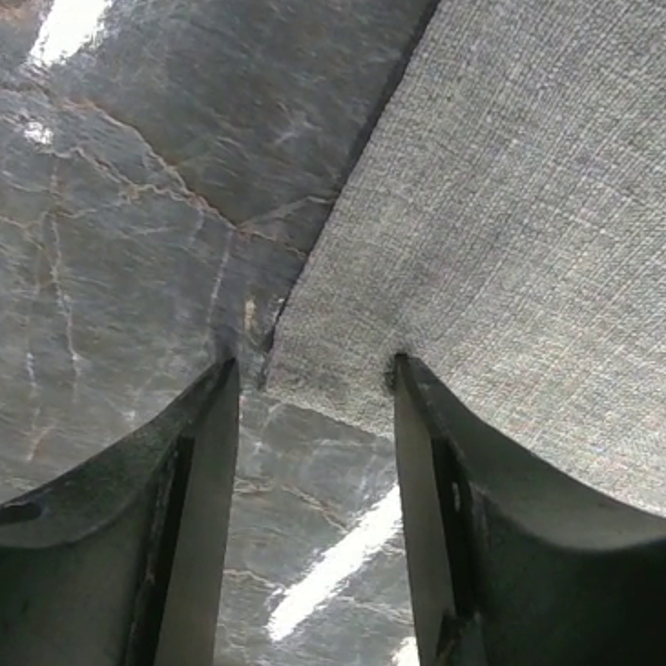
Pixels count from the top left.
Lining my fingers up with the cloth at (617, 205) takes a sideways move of 5.7 centimeters right.
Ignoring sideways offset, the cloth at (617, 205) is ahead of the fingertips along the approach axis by 1.6 centimeters.
